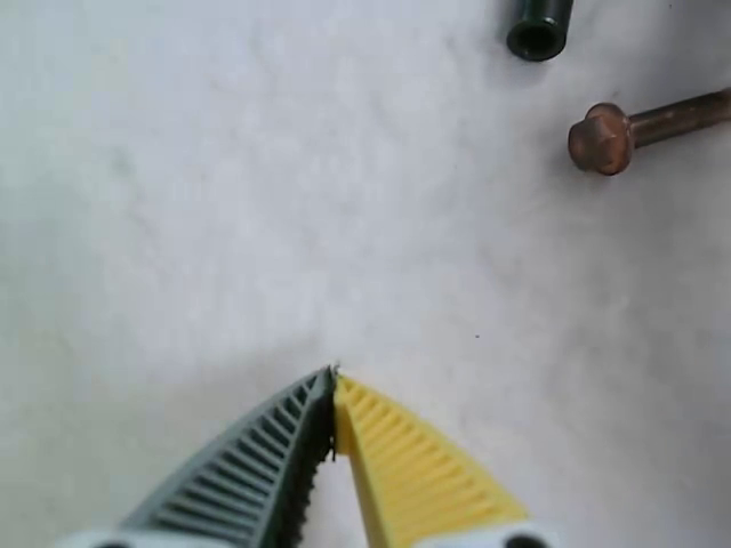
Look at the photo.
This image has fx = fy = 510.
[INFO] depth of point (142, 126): 17cm
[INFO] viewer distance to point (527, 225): 16cm
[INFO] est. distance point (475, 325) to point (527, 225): 3cm
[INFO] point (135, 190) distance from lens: 16cm
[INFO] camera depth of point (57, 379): 15cm
